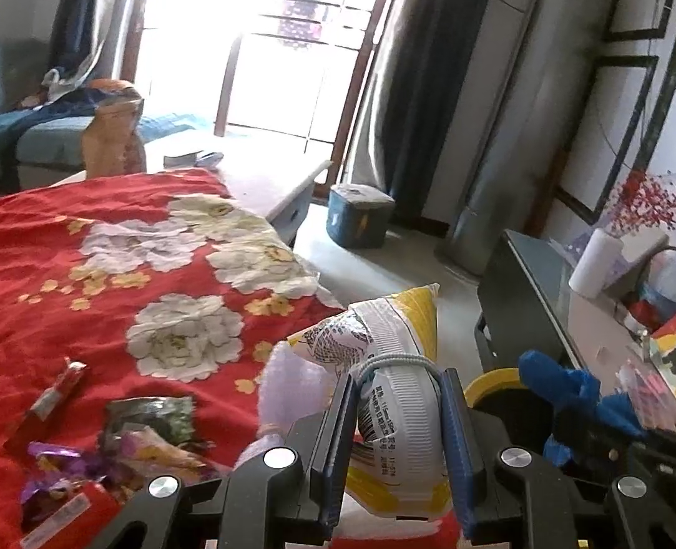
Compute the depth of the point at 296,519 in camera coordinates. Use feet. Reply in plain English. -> Along the camera's viewing axis, the point at 296,519 is 0.2 ft out.
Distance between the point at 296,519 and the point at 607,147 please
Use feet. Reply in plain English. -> The point at 296,519 and the point at 607,147 sit about 5.8 ft from each other.
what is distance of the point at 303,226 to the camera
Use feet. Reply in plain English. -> The distance from the camera to the point at 303,226 is 6.4 ft.
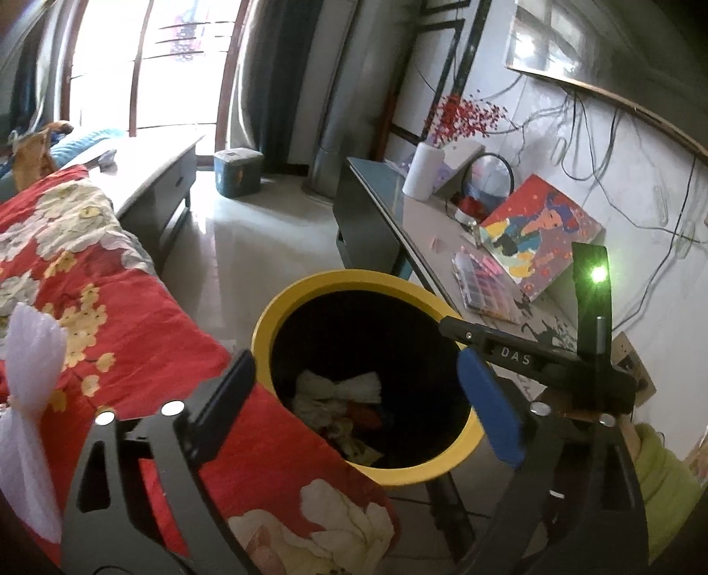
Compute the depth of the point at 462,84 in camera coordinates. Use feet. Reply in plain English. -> Along the camera's viewing axis, the point at 462,84 is 3.0 ft out.
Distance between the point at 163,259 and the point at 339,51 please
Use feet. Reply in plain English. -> The point at 163,259 and the point at 339,51 sit about 4.9 ft from each other.
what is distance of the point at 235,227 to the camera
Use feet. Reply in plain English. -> The distance from the camera to the point at 235,227 is 4.1 ft.
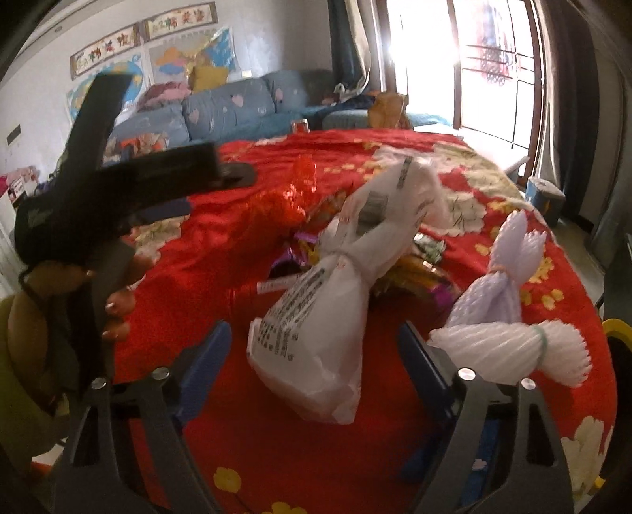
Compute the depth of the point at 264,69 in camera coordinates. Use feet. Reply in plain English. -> Along the camera's viewing axis, the point at 264,69 is 7.2 ft out.
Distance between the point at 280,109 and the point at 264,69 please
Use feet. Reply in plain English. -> The point at 280,109 and the point at 264,69 sit about 2.3 ft from each other.
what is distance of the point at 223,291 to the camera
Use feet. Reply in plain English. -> The distance from the camera to the point at 223,291 is 0.6 ft.
